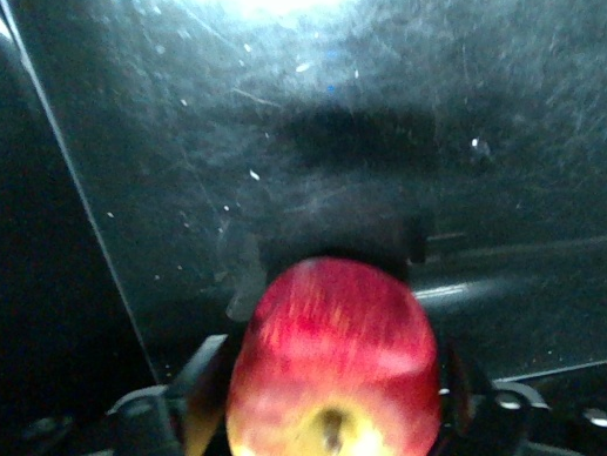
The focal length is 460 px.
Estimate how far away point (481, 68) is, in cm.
15.9
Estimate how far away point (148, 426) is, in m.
0.102
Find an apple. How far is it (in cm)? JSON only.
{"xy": [335, 374], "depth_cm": 12.1}
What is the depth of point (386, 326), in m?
0.132
